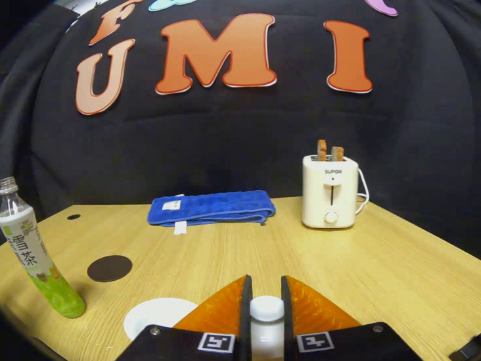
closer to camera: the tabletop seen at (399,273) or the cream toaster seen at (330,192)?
The tabletop is closer to the camera.

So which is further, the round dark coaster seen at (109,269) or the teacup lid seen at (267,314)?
The round dark coaster, by depth.

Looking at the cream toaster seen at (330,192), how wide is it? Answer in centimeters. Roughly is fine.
I'd say 13 cm.

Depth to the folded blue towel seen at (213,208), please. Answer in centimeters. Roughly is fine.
That's 60 cm.

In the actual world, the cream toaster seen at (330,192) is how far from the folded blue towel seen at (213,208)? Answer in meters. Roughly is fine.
About 0.34 m.

